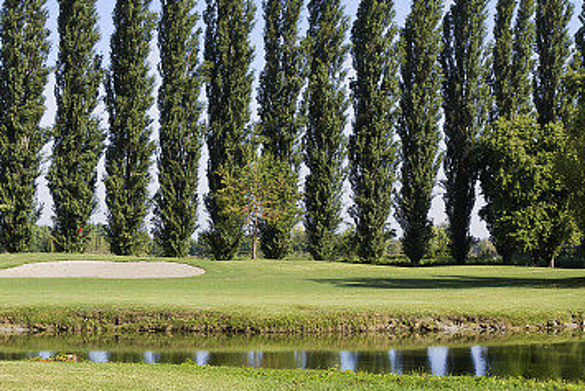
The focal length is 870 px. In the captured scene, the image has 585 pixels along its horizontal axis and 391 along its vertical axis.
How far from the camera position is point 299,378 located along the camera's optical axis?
15917mm

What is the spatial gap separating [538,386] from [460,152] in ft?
172

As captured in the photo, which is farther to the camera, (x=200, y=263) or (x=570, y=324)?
(x=200, y=263)

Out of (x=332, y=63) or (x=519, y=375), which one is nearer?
(x=519, y=375)

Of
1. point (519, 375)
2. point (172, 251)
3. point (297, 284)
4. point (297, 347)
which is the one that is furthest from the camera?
point (172, 251)

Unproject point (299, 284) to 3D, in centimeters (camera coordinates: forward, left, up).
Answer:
(4098, -31, -420)

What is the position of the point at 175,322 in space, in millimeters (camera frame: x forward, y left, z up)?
(27587, 3709, -4030)

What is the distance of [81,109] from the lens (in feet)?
195

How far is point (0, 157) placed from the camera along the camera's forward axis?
58289 mm

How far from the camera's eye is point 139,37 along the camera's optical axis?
6072cm

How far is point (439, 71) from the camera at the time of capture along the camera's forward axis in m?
66.6

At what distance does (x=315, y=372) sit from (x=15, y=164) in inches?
1777

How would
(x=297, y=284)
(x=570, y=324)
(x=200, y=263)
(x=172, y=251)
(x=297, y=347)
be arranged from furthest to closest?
(x=172, y=251) → (x=200, y=263) → (x=297, y=284) → (x=570, y=324) → (x=297, y=347)

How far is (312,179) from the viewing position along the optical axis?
63.7 metres

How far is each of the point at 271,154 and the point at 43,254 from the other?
1969cm

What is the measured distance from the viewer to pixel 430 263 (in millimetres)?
68831

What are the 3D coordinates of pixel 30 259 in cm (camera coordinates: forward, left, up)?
(4644, 1394, -343)

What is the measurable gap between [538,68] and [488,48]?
17.5 ft

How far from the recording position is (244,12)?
209ft

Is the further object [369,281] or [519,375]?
[369,281]

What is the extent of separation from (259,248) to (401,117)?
14.7 m

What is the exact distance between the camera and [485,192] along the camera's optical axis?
6661 cm

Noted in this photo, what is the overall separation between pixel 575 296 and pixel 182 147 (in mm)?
32382
